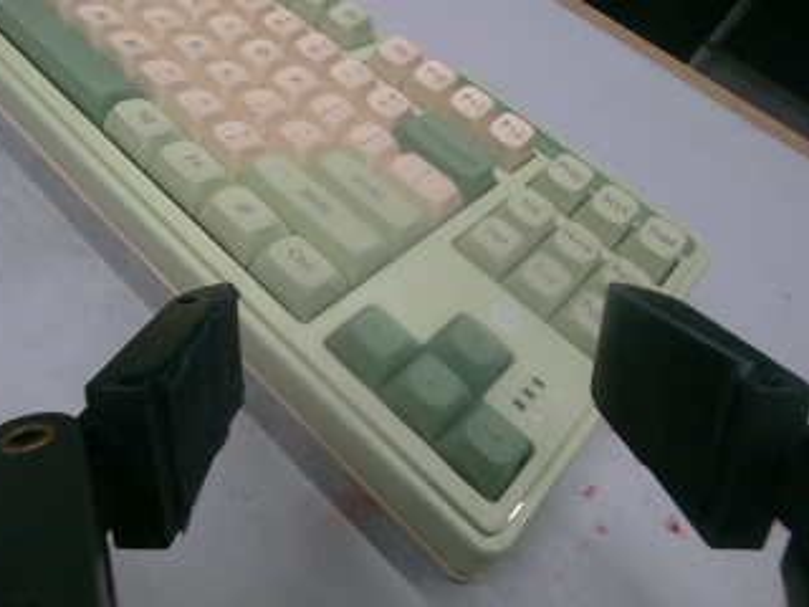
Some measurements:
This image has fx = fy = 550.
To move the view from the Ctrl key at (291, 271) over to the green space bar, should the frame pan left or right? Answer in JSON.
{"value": "left"}

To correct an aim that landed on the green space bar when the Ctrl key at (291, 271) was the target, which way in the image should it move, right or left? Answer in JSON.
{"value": "right"}

